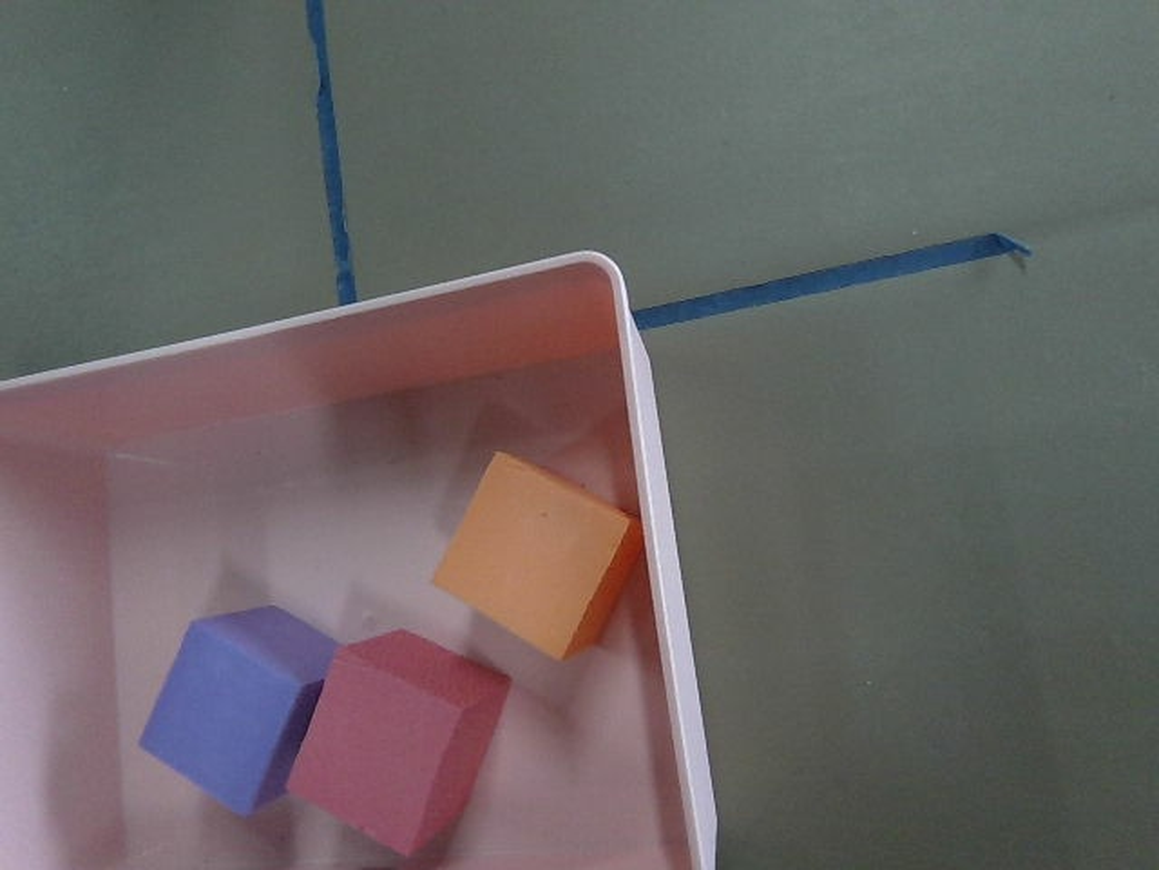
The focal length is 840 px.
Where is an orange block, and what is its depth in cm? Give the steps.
Position in the image: (540, 557)
Endpoints: (507, 625), (576, 486)
Apparent span = √((576 − 507)² + (625 − 486)²) = 155 px
Actual span ≈ 6.1 cm
Depth = focal length × actual span ÷ apparent span = 840 × 6.1 ÷ 155 = 33.1 cm
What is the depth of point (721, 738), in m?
0.365
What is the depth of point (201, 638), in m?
0.362
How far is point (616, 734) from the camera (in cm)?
37.4
